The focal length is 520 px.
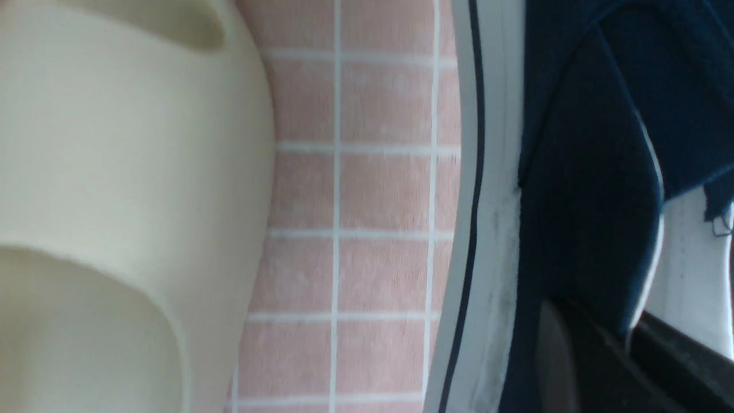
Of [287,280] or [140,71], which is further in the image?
[287,280]

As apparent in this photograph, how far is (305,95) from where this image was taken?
275mm

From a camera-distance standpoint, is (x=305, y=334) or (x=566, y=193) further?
(x=305, y=334)

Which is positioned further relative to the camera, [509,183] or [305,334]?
[305,334]

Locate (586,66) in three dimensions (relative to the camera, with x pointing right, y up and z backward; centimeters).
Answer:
(4.8, 3.2, -11.4)

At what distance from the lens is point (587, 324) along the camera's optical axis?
9.9 cm

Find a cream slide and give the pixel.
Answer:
(114, 143)

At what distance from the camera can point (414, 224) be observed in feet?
0.944

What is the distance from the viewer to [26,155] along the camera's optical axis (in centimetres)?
20.7

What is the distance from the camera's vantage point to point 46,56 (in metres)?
0.204

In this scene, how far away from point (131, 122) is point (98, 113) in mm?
13

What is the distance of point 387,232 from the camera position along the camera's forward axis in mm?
287

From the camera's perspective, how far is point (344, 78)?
0.276 metres

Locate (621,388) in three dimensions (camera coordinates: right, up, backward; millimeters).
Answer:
(36, -25, -74)

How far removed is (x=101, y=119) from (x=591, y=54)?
7.38 inches

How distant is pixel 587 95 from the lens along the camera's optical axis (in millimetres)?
115

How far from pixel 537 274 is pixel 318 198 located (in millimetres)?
173

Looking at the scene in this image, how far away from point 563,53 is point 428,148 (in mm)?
169
